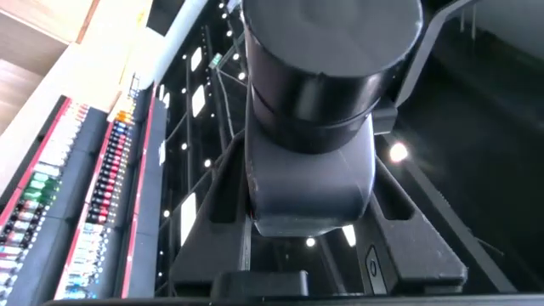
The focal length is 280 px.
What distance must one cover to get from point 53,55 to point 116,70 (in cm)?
18.7

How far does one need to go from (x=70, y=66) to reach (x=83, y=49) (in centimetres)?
14.0

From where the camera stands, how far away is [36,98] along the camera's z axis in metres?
0.631

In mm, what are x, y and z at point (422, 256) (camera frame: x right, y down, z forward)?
(38, 26, 70)

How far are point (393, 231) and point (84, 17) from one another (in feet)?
3.502

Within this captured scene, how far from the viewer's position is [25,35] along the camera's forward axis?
0.813 metres

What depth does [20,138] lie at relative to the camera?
0.548 meters

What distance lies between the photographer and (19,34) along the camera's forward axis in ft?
2.651

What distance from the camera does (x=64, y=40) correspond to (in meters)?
0.856

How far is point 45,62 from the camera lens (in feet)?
2.855

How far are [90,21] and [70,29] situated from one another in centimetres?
6.4

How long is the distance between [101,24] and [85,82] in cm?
21.0

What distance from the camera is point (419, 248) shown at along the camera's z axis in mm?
72

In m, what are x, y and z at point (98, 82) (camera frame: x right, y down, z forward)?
(-0.616, -0.248, 0.978)

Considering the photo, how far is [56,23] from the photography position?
828 millimetres

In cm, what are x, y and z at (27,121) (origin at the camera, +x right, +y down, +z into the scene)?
(-51.3, -6.5, 57.8)

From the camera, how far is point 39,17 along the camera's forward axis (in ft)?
2.646
